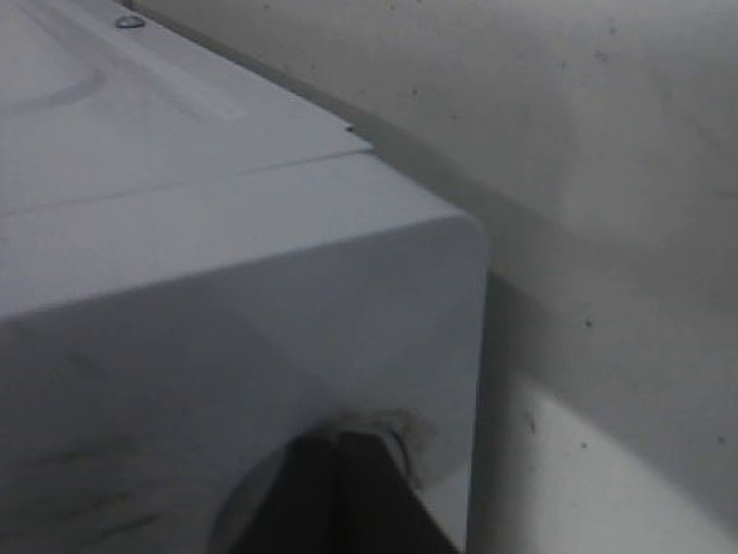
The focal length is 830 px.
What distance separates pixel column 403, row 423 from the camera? about 124 mm
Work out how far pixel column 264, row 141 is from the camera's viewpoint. about 146 mm
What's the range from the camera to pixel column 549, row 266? about 137 mm
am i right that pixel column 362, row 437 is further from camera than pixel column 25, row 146 no
